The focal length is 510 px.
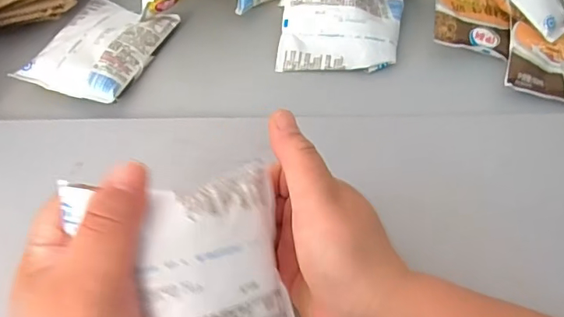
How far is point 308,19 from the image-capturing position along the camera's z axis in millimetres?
479

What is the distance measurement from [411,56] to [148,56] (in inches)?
9.73

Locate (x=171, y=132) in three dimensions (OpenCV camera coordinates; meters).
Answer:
(-0.087, -0.020, 0.410)

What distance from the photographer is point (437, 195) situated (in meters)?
0.404

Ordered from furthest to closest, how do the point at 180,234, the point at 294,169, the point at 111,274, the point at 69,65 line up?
the point at 69,65 > the point at 294,169 > the point at 180,234 > the point at 111,274

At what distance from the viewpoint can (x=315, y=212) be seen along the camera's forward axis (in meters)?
0.271

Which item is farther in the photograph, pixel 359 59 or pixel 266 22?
pixel 266 22

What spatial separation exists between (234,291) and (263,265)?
23mm

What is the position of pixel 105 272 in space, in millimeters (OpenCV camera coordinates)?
(-75, 49, 223)

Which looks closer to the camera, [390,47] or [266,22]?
[390,47]

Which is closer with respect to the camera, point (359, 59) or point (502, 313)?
point (502, 313)

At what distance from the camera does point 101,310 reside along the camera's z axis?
0.223 meters

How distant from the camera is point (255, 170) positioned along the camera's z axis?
0.948ft

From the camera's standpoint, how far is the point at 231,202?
267mm

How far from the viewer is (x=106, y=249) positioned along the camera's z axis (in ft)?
0.734

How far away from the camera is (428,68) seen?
475 mm

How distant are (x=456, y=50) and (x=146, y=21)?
0.299 m

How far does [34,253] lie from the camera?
0.244 m

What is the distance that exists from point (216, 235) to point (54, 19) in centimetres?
36.3

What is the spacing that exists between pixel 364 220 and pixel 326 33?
0.253 m

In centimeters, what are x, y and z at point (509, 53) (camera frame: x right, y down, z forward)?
(21.3, -9.9, 46.6)

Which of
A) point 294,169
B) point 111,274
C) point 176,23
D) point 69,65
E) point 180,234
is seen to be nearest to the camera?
point 111,274

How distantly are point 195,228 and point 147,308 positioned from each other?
4.3cm
